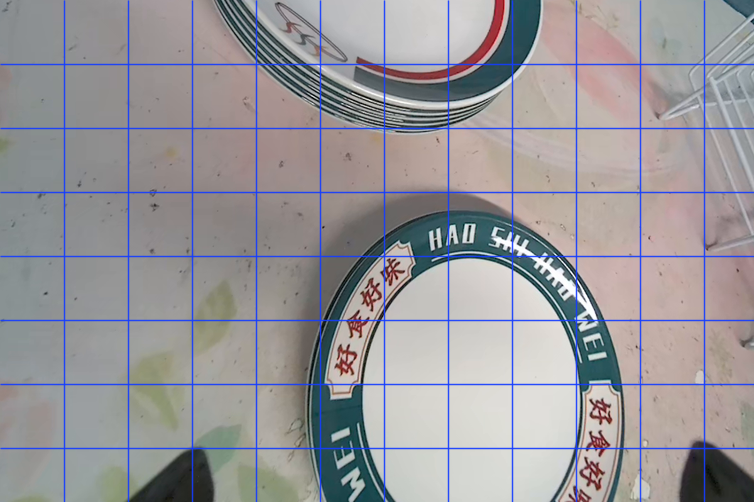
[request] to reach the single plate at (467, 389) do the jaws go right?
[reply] Yes
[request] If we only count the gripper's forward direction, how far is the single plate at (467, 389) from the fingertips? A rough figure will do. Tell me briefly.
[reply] About 0.13 metres along the axis.
